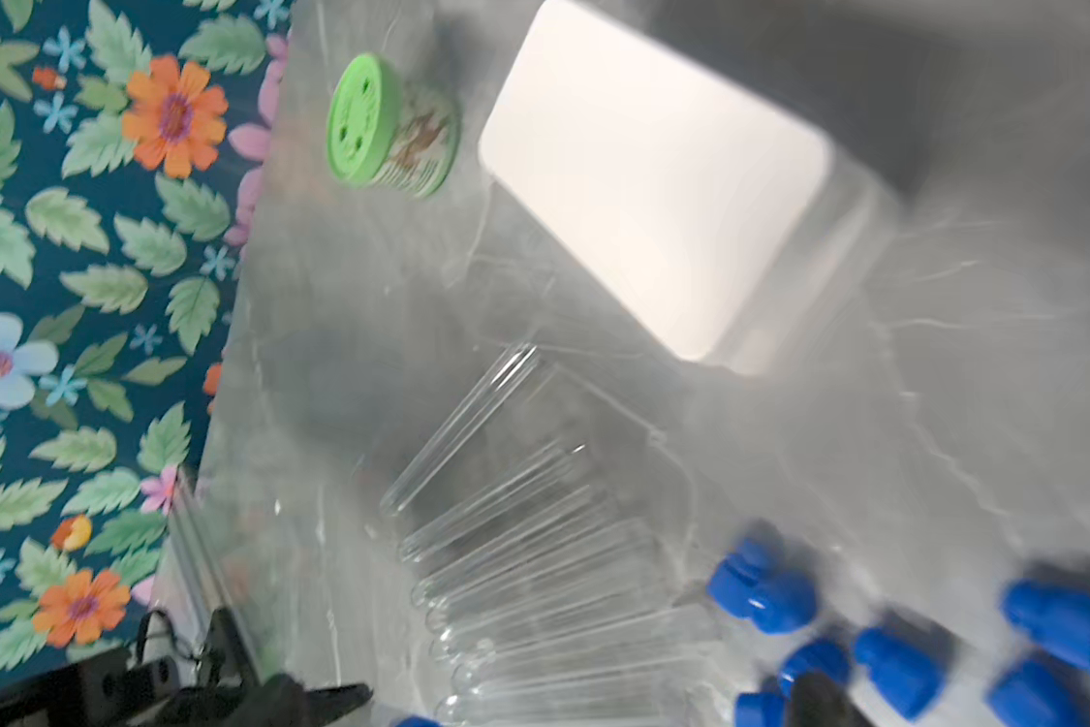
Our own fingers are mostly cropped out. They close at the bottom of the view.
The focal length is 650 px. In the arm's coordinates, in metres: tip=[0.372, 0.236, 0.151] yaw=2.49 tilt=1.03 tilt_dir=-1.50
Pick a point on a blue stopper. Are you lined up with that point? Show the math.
Blue stopper: pixel (1029, 698)
Going straight down, the gripper lands at: (890, 616)
Offset right in the image ≈ 0.033 m
Offset up in the image ≈ -0.012 m
Image right, in the arm's axes = (cos(yaw), sin(yaw)) = (cos(2.49), sin(2.49)) = (-0.795, 0.606)
Image up, in the arm's axes = (-sin(yaw), cos(yaw)) = (-0.606, -0.795)
Move = offset right × image right + offset up × image up = 0.033 × (-0.795, 0.606) + (-0.012) × (-0.606, -0.795) = (-0.019, 0.030) m
Goal = tip + move = (0.372, 0.236) + (-0.019, 0.030) = (0.353, 0.266) m
Distance to move = √((-0.019)² + 0.030²) = 0.036 m
Lined up (within 0.02 m)? 0.036 ≥ 0.02, so no
